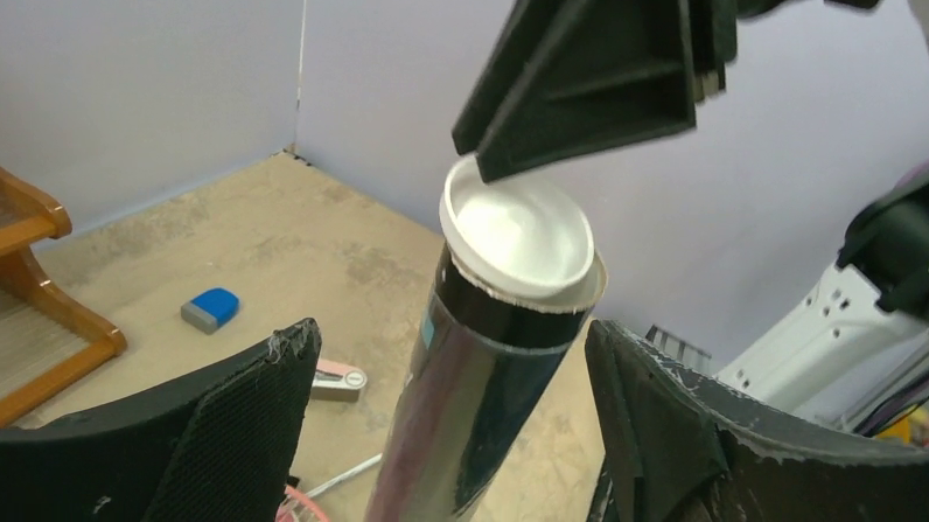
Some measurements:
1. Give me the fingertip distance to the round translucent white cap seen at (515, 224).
About 2.5 in.
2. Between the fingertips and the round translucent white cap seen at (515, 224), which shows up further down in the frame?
The fingertips.
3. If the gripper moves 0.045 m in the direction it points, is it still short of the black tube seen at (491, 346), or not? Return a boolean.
False
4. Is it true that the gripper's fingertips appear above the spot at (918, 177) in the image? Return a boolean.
False.
